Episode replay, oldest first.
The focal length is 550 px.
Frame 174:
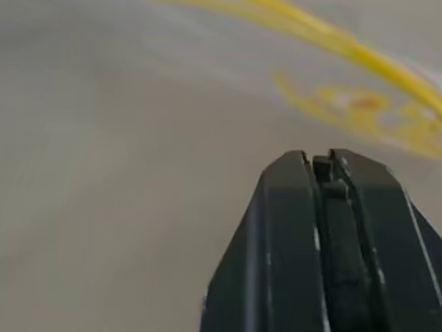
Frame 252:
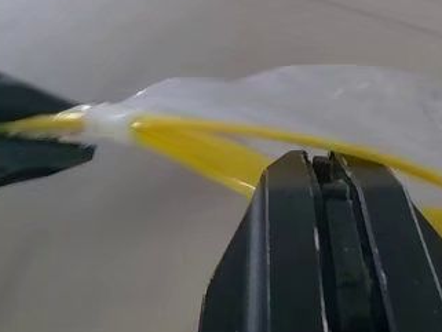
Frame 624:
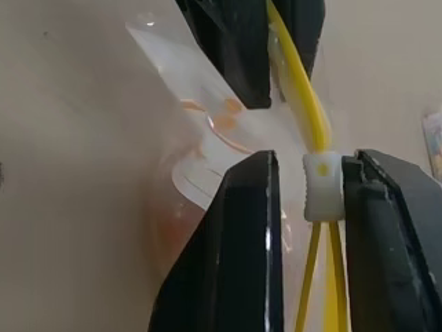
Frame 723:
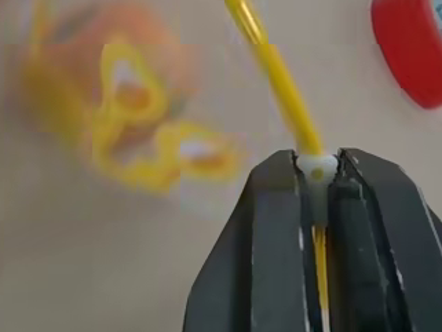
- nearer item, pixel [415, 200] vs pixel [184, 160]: Pixel [415, 200].
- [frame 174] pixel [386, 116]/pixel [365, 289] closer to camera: Pixel [365, 289].
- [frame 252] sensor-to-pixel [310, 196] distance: 3.0 inches.
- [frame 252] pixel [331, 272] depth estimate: 2.6 inches.
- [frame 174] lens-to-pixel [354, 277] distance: 2.5 inches.
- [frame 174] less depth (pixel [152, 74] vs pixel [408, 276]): Pixel [408, 276].
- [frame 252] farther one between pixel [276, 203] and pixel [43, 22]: Pixel [43, 22].
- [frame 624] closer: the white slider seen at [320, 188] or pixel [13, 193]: The white slider seen at [320, 188].
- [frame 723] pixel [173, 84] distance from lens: 10.0 inches.
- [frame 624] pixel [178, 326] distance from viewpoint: 2.6 inches.
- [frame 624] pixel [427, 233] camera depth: 2.6 inches.
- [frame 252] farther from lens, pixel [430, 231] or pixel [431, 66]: Pixel [431, 66].
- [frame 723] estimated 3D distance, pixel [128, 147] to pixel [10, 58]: 2.2 inches.
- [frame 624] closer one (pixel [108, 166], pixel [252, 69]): Pixel [252, 69].
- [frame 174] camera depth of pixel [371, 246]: 2.6 inches.
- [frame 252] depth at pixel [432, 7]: 11.5 inches.
